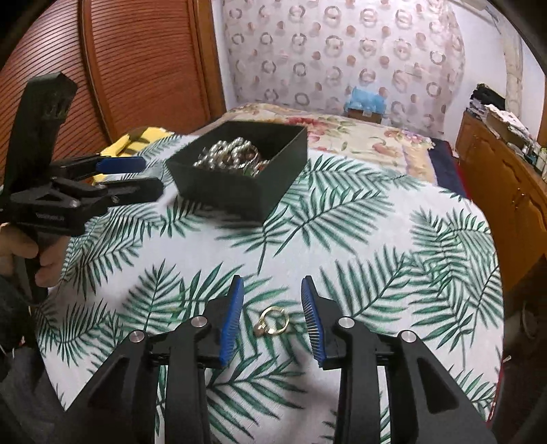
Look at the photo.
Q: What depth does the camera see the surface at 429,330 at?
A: around 11.9 centimetres
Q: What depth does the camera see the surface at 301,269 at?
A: around 17.3 centimetres
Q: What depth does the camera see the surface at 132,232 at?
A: around 22.2 centimetres
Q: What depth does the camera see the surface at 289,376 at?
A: around 11.7 centimetres
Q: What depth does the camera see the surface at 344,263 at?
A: around 17.3 centimetres
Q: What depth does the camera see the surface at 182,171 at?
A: around 21.0 centimetres
